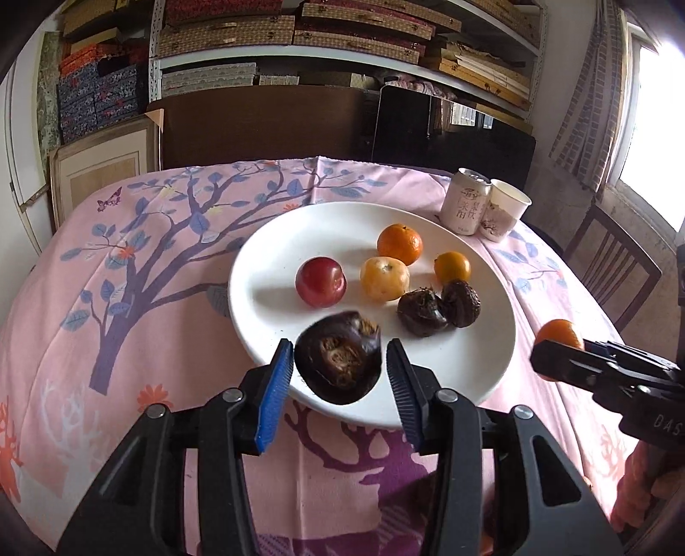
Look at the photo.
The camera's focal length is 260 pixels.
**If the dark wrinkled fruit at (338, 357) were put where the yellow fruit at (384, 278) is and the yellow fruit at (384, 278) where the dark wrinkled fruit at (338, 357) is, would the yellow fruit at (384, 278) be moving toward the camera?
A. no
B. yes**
B

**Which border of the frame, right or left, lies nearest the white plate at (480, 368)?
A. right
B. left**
A

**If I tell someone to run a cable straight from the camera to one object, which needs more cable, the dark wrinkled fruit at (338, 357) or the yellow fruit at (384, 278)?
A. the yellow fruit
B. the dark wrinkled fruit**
A

